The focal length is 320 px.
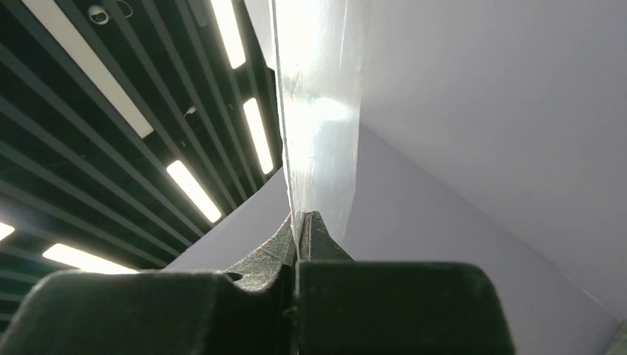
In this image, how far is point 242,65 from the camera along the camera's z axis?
2.772 m

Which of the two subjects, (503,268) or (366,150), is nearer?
(503,268)

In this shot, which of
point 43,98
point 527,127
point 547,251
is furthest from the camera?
point 43,98

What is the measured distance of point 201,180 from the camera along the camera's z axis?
3.110 metres

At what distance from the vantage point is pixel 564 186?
1.904ft

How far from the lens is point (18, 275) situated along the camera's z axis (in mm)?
2008

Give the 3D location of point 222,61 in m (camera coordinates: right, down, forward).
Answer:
(-0.791, -0.943, 2.623)

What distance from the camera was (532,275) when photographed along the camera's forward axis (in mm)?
788

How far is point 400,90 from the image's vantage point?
2.413 feet

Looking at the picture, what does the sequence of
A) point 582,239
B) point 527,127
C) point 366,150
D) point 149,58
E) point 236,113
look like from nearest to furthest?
point 527,127, point 582,239, point 366,150, point 149,58, point 236,113

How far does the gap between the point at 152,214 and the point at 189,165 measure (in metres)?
0.527

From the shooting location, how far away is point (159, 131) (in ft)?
8.024

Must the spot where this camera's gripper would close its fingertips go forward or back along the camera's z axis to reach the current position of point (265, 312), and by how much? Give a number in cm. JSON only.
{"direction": "back", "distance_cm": 10.1}

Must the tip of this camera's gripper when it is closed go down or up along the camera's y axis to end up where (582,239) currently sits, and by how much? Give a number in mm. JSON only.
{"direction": "down", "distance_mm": 109}

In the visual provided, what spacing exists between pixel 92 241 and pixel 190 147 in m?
1.025

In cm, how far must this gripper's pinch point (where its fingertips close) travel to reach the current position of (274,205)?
81.1

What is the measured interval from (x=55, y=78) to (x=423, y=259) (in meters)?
2.106

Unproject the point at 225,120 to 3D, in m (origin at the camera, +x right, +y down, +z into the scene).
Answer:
(-0.860, -0.513, 2.949)

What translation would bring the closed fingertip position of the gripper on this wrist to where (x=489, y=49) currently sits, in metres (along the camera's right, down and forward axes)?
(0.270, -0.215, 0.343)

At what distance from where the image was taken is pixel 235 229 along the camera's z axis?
93.6 centimetres

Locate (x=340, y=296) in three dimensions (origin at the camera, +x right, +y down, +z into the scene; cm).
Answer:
(0.2, 1.2, 3.1)

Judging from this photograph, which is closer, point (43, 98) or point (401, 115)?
point (401, 115)

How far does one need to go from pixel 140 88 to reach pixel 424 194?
2.122 metres

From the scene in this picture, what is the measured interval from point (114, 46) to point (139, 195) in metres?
1.158

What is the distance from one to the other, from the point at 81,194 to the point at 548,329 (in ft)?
8.448

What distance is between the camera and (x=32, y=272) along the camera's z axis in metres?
2.069

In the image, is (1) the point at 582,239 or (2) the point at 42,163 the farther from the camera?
(2) the point at 42,163
